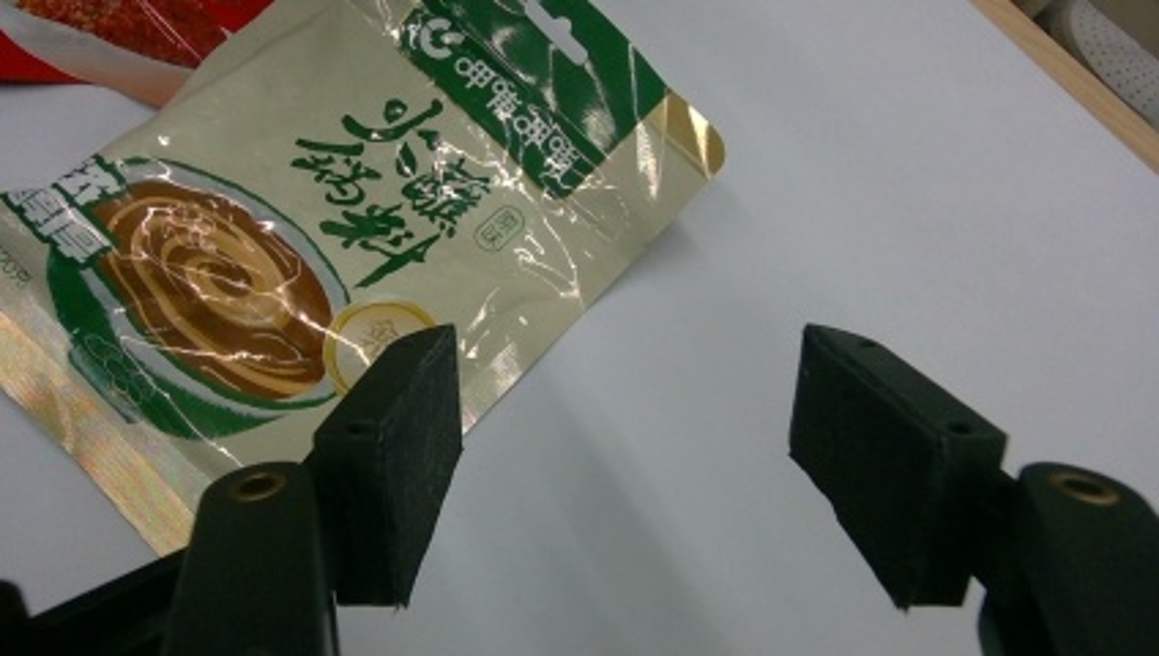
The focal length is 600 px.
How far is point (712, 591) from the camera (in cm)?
15.1
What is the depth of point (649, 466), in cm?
16.2
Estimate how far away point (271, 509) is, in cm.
6.0
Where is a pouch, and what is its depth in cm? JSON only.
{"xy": [340, 206], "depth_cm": 15.4}
